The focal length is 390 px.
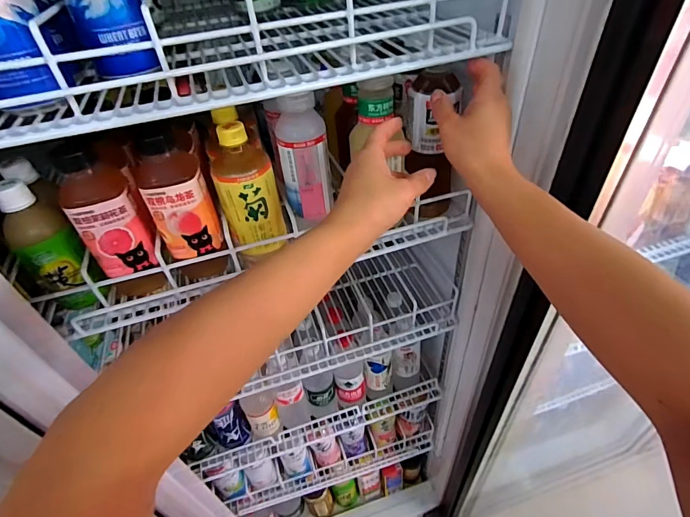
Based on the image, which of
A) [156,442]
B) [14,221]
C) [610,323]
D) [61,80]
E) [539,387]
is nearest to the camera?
[156,442]

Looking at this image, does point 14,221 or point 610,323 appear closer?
point 610,323

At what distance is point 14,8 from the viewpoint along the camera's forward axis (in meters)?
0.298

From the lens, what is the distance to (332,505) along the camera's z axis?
1.226 m

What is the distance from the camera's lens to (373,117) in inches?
17.78

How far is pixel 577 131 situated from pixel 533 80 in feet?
0.269

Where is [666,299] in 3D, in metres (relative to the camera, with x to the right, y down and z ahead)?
(0.201, 0.026, 0.245)

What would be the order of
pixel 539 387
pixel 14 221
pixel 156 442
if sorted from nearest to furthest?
pixel 156 442
pixel 14 221
pixel 539 387

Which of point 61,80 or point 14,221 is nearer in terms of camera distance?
point 61,80

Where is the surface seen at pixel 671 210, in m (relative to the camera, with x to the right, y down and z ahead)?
(0.607, -0.089, 0.735)

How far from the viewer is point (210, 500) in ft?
2.569

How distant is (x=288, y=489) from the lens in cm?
98.0

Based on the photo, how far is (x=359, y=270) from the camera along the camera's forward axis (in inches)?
32.02

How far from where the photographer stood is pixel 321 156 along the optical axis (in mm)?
450

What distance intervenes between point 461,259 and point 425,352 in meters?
0.371

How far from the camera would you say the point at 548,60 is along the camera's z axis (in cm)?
37.5

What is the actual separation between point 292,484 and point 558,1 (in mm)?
1066

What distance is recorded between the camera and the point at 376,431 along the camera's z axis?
97.6 cm

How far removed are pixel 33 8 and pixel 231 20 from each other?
1.085 feet

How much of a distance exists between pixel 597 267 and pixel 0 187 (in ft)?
1.760

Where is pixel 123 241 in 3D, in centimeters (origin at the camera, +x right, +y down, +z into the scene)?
(-24.7, -1.9, 43.6)

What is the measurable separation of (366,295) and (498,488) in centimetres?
90.4
